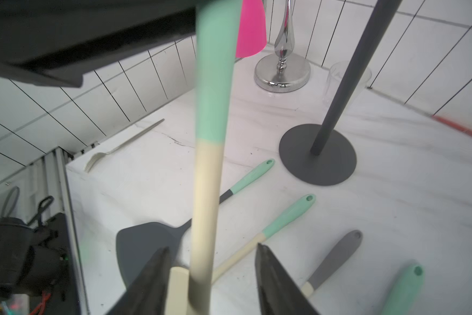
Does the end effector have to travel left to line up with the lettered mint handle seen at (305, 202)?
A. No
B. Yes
A
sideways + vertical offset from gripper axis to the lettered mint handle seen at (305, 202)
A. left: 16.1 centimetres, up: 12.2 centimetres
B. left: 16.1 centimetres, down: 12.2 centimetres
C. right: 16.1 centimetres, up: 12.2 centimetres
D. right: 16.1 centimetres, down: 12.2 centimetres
D
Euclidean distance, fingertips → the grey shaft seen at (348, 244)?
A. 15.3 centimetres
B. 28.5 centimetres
B
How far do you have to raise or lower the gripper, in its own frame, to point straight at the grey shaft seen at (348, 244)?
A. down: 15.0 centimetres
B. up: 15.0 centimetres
A
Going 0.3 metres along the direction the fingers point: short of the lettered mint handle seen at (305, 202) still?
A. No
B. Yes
A
